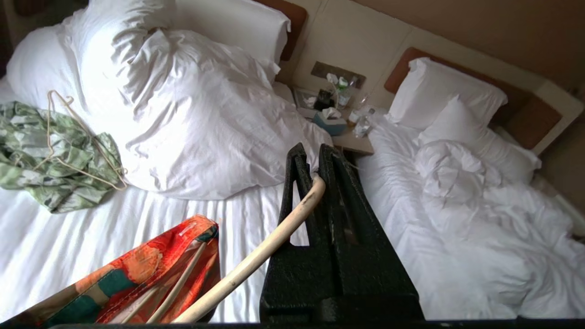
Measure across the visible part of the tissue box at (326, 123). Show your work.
True size ≈ 18.8 cm
Edges: (313, 119), (344, 129)
Apparent size = √((344 − 313)² + (129 − 119)²) = 33 px
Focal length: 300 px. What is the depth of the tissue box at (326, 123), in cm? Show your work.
Distance from the camera = focal length × true size / apparent size = 300 × 18.8 / 33 = 170.9 cm
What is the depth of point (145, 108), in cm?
86.8
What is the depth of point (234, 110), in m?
0.960
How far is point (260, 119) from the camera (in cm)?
100.8
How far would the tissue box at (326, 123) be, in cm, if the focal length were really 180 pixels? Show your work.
Distance from the camera = focal length × true size / apparent size = 180 × 18.8 / 33 = 102.5 cm
